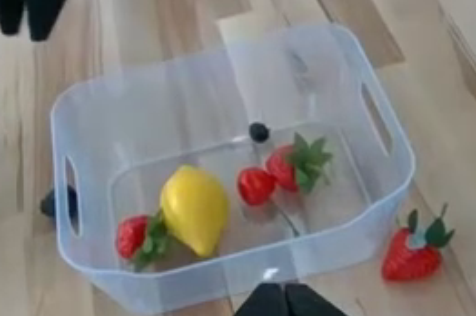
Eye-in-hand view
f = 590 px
Suppose a pointer is wrongly resting on the yellow lemon instead of the strawberry @ (413, 260). To fix it, should it slide right or left in the picture?
Answer: Right
From which side of the photo should a sideways-moving cover start so that the strawberry @ (413, 260) stays visible longer than the yellow lemon, left or right?
Answer: Left
